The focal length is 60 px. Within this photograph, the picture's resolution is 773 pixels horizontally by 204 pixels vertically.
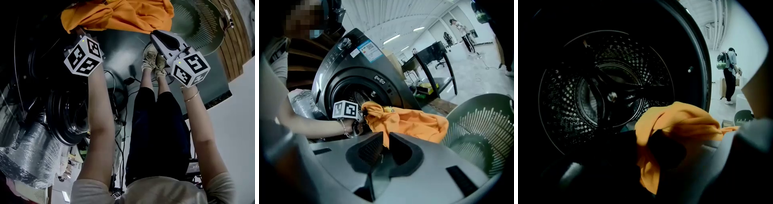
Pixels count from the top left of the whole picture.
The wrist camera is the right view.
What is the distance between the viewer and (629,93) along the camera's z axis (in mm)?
475

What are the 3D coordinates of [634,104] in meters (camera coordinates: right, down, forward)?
(-0.083, 0.026, 0.507)

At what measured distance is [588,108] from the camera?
1.085 ft

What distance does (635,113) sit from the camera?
1.716 ft

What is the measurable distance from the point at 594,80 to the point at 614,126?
14.78 inches

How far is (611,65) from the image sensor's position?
36.2cm

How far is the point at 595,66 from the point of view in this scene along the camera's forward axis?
1.006 ft

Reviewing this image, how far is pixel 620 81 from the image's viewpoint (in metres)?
0.414

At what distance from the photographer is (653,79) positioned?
0.334 m

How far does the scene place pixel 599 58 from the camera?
0.882 feet

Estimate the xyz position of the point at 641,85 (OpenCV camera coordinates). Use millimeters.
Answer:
(-17, -126, 483)

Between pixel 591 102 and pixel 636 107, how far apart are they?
353 mm

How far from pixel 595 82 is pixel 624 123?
38.3 cm

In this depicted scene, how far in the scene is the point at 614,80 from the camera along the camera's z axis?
390 mm

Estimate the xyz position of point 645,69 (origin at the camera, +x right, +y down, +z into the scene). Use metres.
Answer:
(0.011, -0.191, 0.337)
